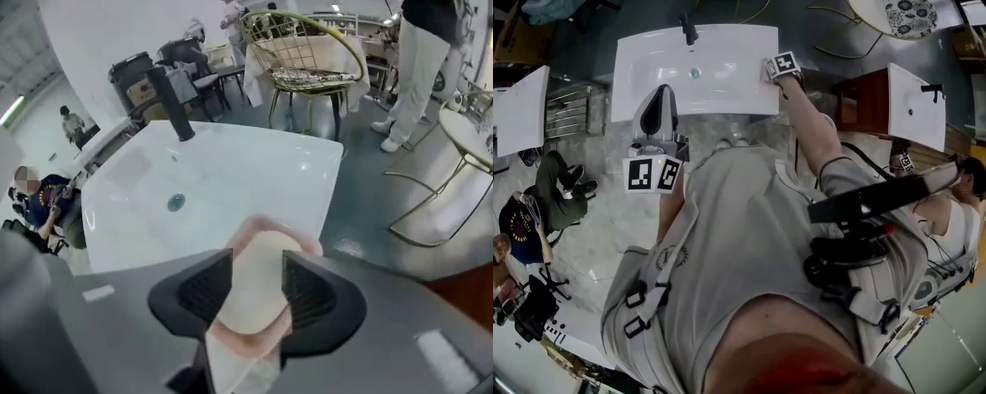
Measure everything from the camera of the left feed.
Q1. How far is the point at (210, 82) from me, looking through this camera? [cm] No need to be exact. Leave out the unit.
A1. 99

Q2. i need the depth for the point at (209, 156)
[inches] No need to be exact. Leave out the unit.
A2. 11

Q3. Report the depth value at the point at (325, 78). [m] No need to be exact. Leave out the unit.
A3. 0.34

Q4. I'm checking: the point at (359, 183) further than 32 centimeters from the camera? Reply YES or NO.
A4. YES

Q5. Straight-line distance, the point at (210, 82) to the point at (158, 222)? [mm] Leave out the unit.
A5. 1229

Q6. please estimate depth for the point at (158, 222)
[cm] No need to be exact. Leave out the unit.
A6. 37

